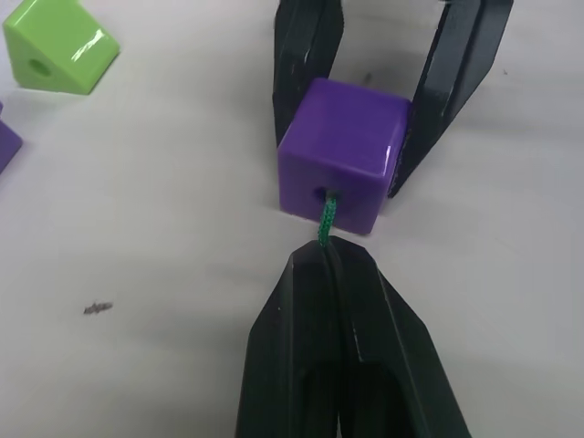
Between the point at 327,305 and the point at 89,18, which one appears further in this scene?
the point at 89,18

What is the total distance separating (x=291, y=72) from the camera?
0.101 metres

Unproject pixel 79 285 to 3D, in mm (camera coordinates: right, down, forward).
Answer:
(-58, 18, 98)

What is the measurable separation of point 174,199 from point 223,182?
1.6 centimetres

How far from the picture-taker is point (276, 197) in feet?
0.367

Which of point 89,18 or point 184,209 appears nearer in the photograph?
point 184,209

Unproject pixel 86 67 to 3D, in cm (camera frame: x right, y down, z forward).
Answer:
(-7.8, -5.8, 13.7)

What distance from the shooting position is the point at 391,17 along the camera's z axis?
0.522ft

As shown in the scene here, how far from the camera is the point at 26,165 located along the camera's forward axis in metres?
0.122

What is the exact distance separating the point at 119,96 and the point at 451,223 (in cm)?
12.8

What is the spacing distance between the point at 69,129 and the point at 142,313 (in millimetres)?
80

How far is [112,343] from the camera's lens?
0.294 ft

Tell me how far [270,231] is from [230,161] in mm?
30

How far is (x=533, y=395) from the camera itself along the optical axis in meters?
0.081

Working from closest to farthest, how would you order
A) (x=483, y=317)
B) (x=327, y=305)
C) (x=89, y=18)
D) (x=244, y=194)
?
(x=327, y=305)
(x=483, y=317)
(x=244, y=194)
(x=89, y=18)

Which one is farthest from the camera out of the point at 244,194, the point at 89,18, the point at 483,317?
the point at 89,18

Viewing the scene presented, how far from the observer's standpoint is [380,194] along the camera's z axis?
0.089 metres

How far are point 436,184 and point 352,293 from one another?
6.0 centimetres

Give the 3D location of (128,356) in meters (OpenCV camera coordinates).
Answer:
(-0.040, 0.034, 0.088)

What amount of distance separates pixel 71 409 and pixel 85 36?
0.129 meters

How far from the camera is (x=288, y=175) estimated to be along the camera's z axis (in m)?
0.095

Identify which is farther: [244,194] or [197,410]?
[244,194]

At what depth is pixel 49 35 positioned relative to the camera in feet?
0.414
